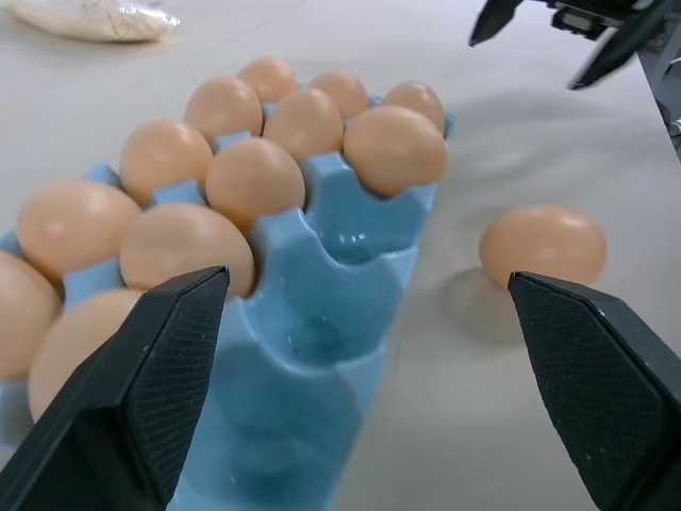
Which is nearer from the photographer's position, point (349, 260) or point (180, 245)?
point (180, 245)

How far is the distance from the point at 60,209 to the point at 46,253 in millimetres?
15

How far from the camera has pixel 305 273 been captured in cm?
15.3

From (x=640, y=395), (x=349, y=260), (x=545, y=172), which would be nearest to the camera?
(x=640, y=395)

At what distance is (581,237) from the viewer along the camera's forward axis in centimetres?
16.4

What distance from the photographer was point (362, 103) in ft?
0.754

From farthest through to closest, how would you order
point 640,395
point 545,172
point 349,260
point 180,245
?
point 545,172 > point 349,260 > point 180,245 > point 640,395

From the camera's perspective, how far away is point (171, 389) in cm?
6.9

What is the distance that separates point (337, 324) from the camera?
6.16 inches

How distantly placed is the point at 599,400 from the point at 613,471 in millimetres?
11

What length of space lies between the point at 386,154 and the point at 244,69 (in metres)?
0.105

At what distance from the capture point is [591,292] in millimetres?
79

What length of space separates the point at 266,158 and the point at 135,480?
12.4 centimetres

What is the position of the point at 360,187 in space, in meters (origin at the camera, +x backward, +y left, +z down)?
(-0.187, -0.009, -0.031)

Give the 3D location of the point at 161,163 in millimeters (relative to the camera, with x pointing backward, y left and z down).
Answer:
(-170, 73, -38)

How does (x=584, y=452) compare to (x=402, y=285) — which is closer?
(x=584, y=452)

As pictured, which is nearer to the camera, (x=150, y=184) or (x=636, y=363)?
(x=636, y=363)

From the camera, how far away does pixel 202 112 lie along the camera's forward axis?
205mm

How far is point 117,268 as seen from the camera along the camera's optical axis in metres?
0.139

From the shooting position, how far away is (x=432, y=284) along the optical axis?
0.199 m

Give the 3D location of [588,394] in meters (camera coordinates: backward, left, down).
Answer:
(-0.072, -0.043, 0.024)

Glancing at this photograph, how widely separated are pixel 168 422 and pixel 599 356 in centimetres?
7.2
